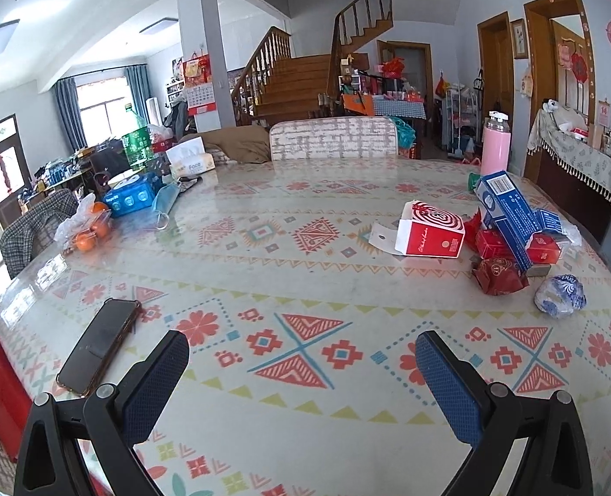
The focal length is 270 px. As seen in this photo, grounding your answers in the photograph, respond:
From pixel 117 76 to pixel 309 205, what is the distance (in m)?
7.661

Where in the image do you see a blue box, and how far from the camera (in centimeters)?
(506, 211), 25.0 centimeters

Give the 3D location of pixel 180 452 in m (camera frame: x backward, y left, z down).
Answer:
(-0.155, 0.105, 0.171)

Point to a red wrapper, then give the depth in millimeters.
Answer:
(499, 274), 245 millimeters

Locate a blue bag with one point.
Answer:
(559,294)

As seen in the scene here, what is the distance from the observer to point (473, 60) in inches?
111.77

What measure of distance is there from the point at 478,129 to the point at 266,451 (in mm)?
4325

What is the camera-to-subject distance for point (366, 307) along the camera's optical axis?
0.922 feet

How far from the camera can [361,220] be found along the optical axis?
0.443 m

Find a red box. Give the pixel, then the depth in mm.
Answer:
[430,236], 322 mm

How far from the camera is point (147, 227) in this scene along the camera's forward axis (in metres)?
0.536

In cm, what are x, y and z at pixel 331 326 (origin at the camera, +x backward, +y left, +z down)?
(-26.5, -2.7, 8.1)

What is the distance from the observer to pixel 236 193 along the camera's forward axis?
62.3 cm

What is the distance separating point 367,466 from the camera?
143 millimetres

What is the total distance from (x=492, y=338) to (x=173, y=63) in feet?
25.343

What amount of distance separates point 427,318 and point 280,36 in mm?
5719

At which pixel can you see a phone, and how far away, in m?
[98,346], 0.240 m

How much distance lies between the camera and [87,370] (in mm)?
207

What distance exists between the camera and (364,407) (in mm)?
187

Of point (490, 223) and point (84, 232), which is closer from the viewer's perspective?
point (490, 223)

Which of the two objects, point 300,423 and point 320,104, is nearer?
point 300,423

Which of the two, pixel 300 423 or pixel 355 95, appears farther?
pixel 355 95

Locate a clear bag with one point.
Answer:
(86, 229)
